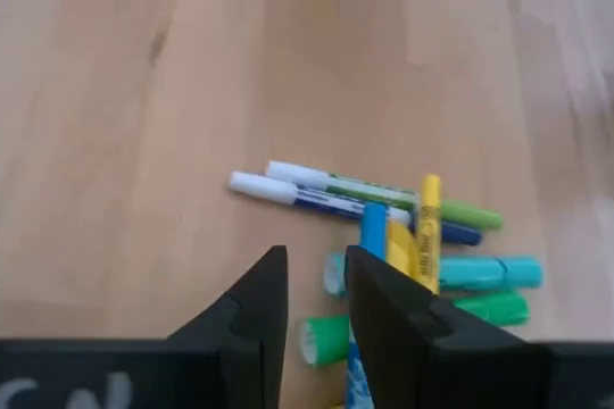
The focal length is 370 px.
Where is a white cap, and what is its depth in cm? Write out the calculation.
Location: (259, 186)
Endpoints: (230, 179), (296, 195)
Size in the image = √((296 − 230)² + (195 − 179)²) = 68 px
Actual size ≈ 3.1 cm
Distance from the camera = focal length × actual size ÷ size in the image = 370 × 3.1 ÷ 68 = 16.9 cm
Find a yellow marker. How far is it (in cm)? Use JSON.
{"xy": [429, 211], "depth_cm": 16.7}
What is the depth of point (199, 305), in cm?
14.9
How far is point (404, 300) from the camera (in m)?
0.070
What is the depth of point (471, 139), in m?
0.229
